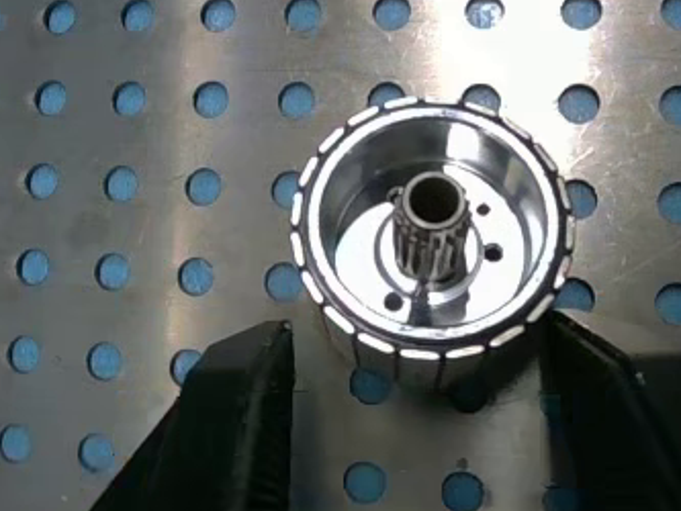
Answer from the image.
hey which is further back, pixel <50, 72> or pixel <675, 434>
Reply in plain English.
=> Pixel <50, 72> lies farther out.
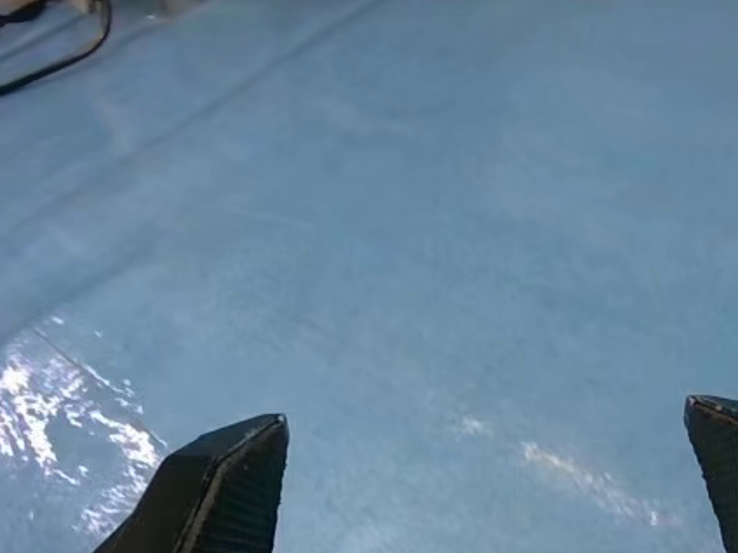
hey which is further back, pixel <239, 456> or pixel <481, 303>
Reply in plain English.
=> Pixel <481, 303> lies farther out.
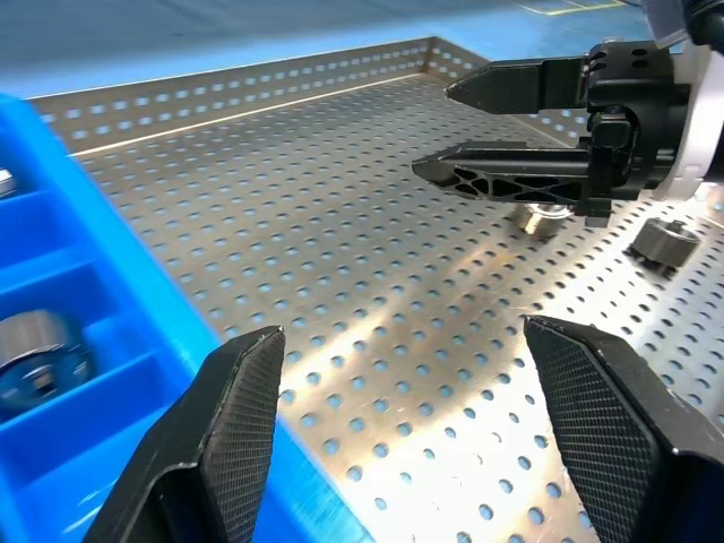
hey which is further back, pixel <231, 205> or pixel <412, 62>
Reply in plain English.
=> Pixel <412, 62> lies farther out.
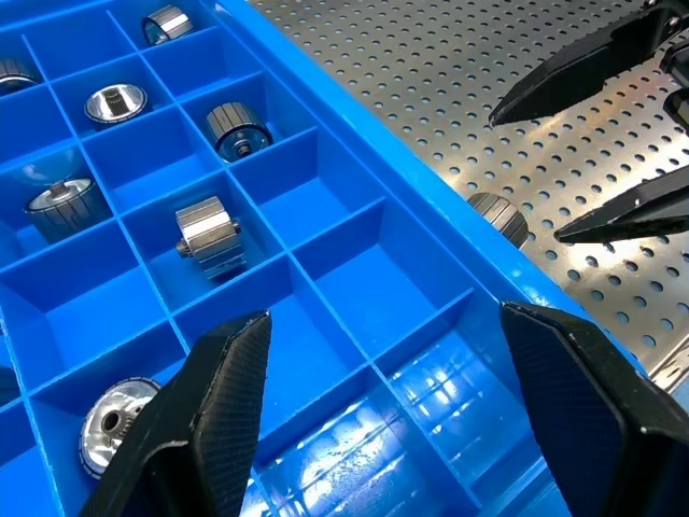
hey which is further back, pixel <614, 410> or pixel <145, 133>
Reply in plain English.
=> Pixel <145, 133> lies farther out.
